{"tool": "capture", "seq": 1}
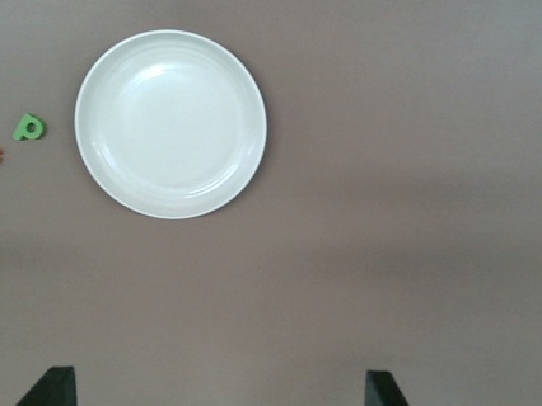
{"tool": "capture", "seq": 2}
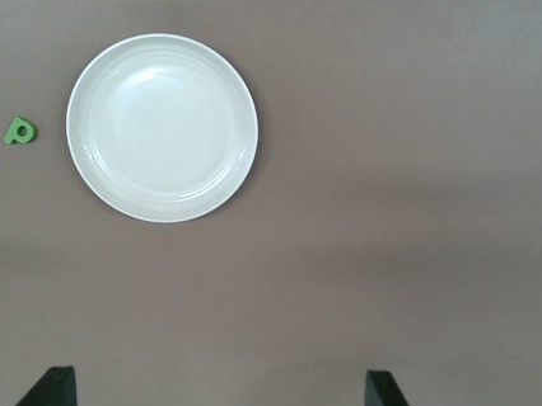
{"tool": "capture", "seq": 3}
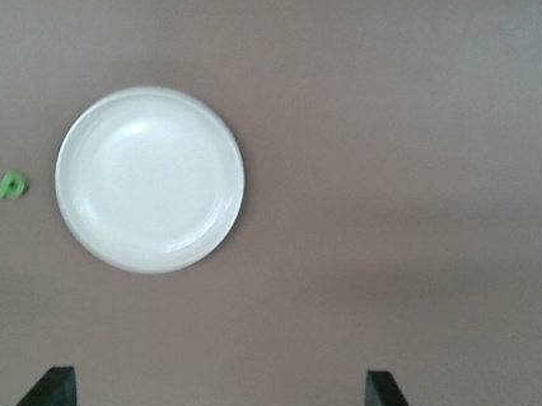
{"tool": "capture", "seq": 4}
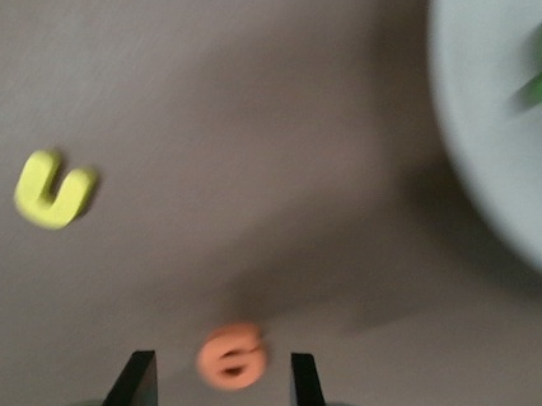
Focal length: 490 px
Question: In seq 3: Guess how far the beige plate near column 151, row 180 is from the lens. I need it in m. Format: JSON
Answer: {"answer_m": 0.544}

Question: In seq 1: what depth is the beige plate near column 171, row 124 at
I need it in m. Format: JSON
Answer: {"answer_m": 0.534}

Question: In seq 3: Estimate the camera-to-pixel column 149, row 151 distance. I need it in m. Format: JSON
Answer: {"answer_m": 0.537}

